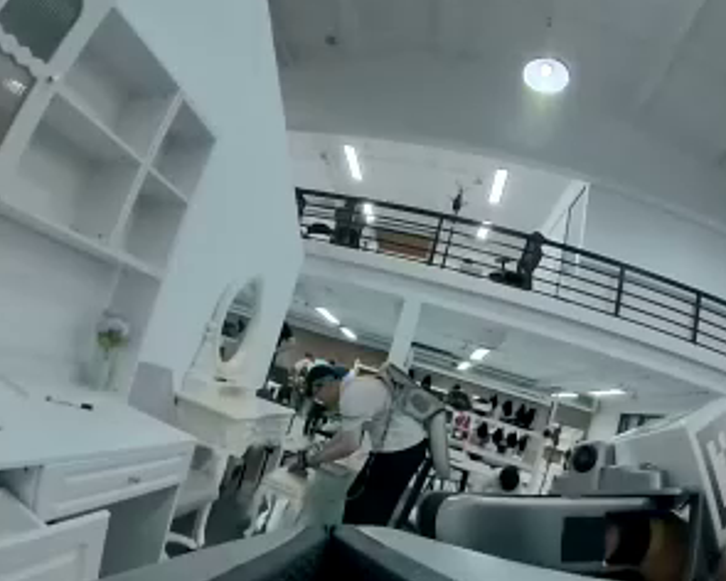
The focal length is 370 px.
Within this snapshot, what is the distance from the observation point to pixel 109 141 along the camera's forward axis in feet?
3.37

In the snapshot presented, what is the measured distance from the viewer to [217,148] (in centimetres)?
154.1

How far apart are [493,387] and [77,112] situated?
18.850ft

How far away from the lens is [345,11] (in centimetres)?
438.0

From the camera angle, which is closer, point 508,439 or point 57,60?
point 57,60

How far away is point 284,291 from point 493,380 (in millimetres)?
3882

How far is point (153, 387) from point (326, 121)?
4.46 m

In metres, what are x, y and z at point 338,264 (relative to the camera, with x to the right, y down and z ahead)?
(-0.340, -0.367, 5.212)

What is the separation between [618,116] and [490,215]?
2.38m

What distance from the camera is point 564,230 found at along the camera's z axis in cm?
562.3

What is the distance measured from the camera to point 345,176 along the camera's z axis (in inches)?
238.27

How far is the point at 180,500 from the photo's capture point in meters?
1.50

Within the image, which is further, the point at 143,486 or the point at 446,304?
the point at 446,304

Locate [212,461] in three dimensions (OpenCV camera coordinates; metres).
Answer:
(-0.801, 0.908, 1.747)

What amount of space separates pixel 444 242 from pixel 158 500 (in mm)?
4838

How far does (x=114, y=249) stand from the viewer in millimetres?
1096

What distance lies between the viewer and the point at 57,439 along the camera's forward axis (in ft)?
2.25

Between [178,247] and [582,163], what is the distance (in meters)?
5.34

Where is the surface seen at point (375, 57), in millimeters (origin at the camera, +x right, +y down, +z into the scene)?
(220, -3324, 5005)

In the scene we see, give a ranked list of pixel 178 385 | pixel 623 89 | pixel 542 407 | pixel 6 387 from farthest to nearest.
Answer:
pixel 542 407, pixel 623 89, pixel 178 385, pixel 6 387

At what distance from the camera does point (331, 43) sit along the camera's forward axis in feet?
16.07

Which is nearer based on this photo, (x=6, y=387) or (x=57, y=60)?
(x=57, y=60)

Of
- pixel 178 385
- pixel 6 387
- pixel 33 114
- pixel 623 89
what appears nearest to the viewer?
pixel 33 114
